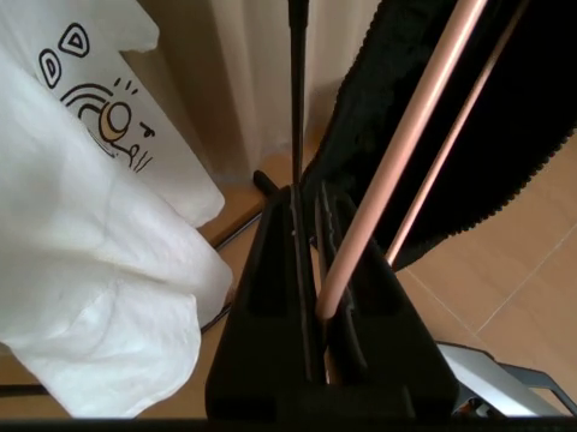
**Question:** Please report the distance between the lens and point [89, 153].
**Answer:** 32.0 cm

**Question:** Checking: how far is point [144, 28] from my camera right now?
**Answer:** 54.9 cm

**Question:** Is point [88, 256] more remote from the camera than point [256, 204]? (yes/no)
**Answer:** no

**Question:** Which of the two, point [441, 275] or point [111, 304], is further from the camera?
**Answer:** point [441, 275]

**Question:** Along the viewing direction, how far away is point [506, 265]?
**Answer:** 119.6 cm

**Question:** need distance point [441, 275] to point [88, 256]
**Answer:** 109.1 cm

